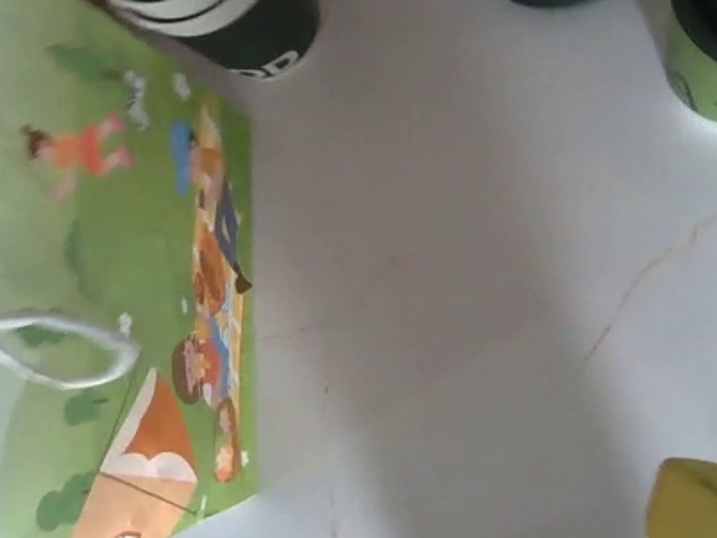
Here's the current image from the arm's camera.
The distance between the lens and the paper bag at (x=102, y=260) is 24.5 cm.
The estimated depth of pixel (x=254, y=243) from the camera is 38.8 cm.
Looking at pixel (x=233, y=351) and pixel (x=84, y=315), the camera sits closer to pixel (x=84, y=315).
Pixel (x=476, y=360) is farther from the camera than pixel (x=109, y=233) by 10.2 cm.
